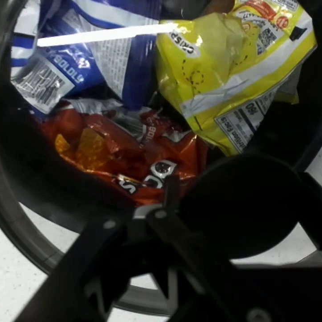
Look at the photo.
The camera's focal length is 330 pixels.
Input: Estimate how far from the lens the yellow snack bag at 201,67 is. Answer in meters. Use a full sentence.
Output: From the viewpoint of this photo, the yellow snack bag at 201,67 is 0.197 metres away.
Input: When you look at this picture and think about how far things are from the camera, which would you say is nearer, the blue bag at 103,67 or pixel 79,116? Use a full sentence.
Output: The nearer to the camera, of the blue bag at 103,67 and pixel 79,116, is the blue bag at 103,67.
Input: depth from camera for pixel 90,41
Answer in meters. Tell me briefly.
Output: Pixel 90,41 has a depth from the camera of 0.191 metres.
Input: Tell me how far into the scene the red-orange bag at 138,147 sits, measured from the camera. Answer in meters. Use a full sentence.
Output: The estimated depth of the red-orange bag at 138,147 from the camera is 0.252 metres.
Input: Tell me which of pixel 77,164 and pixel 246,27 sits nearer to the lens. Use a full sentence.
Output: Of pixel 77,164 and pixel 246,27, the camera is closer to pixel 246,27.
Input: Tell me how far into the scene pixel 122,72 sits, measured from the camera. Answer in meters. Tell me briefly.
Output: Along the camera's viewing axis, pixel 122,72 is 0.191 metres out.
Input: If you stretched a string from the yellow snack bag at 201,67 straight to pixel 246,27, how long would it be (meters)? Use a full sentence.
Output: Going straight from the yellow snack bag at 201,67 to pixel 246,27 covers 0.042 metres.
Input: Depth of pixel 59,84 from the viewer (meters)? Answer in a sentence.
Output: The distance from the camera to pixel 59,84 comes out to 0.230 metres.
